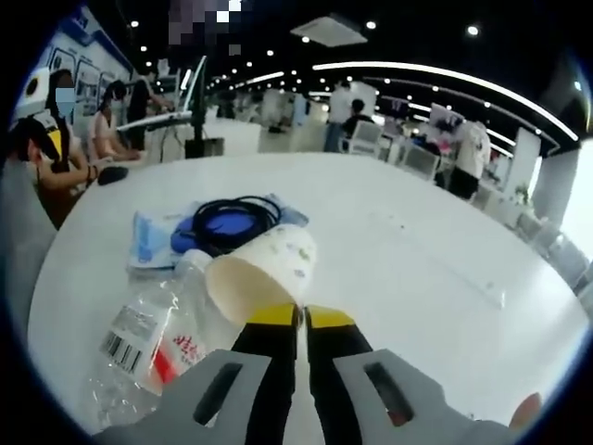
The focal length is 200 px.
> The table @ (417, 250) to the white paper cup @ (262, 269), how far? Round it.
25 centimetres
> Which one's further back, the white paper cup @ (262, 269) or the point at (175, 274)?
the point at (175, 274)
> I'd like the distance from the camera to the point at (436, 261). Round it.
24 centimetres
